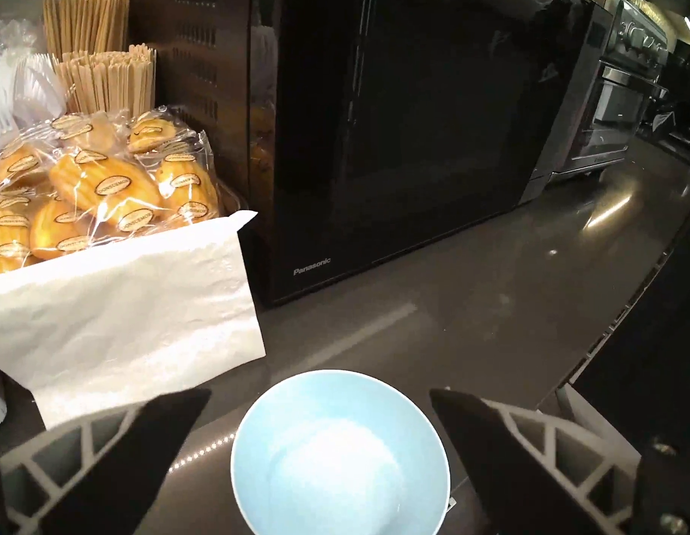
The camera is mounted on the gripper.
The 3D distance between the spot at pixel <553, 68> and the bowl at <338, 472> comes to 47 cm.
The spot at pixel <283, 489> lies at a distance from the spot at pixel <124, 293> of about 15 cm.
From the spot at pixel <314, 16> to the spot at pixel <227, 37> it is 7 cm.
